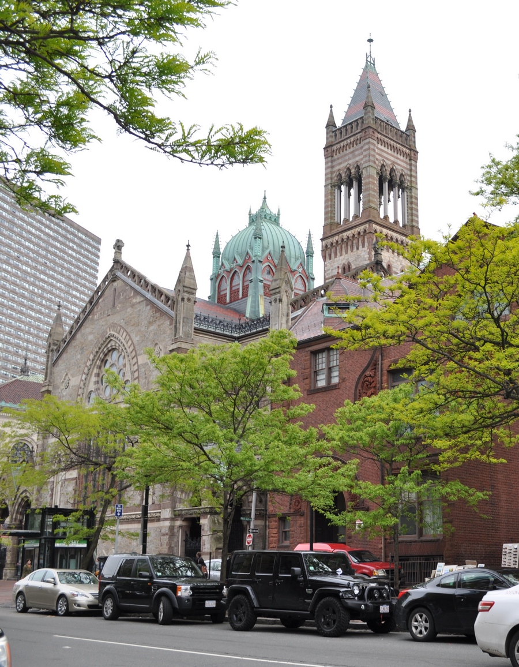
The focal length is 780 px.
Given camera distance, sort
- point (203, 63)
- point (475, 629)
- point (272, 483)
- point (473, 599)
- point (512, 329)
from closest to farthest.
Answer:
point (203, 63), point (475, 629), point (473, 599), point (512, 329), point (272, 483)

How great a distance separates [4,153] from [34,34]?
194 centimetres

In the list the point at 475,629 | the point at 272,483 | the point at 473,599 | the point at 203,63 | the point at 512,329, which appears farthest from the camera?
the point at 272,483

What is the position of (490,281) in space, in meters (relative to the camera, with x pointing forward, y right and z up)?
(17.20, 5.12, 1.16)

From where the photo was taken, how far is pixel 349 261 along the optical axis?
74.6 m

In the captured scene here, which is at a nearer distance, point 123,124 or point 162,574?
point 123,124

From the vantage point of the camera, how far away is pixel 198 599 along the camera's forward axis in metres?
18.4

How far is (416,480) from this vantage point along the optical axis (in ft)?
82.9

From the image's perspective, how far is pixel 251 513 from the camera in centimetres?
3278

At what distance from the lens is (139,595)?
18.9 metres

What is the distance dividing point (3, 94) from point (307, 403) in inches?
967

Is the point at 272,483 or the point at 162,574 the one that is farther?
the point at 272,483

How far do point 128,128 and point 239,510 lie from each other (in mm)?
33275

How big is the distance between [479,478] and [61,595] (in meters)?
13.6

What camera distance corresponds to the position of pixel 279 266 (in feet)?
144

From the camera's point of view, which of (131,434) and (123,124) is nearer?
(123,124)

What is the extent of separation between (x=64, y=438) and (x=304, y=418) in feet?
33.7

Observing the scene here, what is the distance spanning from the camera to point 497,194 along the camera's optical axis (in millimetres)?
18484

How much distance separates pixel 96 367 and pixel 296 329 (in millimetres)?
20860

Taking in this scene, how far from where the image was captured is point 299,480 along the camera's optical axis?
902 inches

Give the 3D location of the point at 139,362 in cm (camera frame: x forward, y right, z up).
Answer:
(4791, -743, -176)

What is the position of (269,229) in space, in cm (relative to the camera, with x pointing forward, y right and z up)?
(7519, 92, 1009)

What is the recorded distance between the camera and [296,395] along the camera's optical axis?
80.3ft
